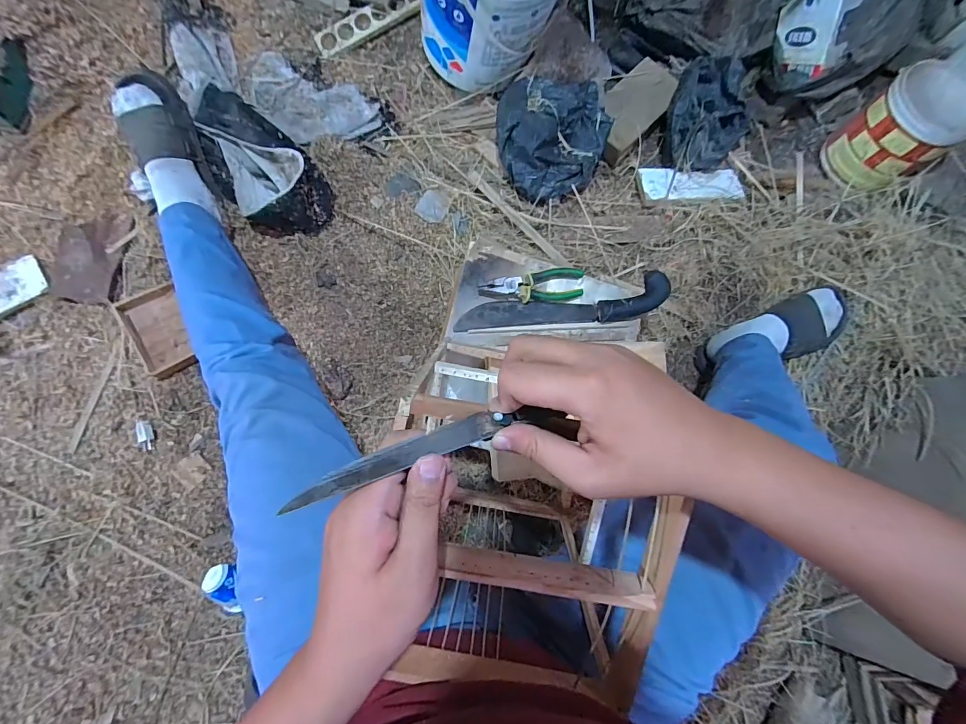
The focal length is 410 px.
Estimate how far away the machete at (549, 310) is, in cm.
65.9
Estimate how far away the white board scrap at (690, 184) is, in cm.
89.8
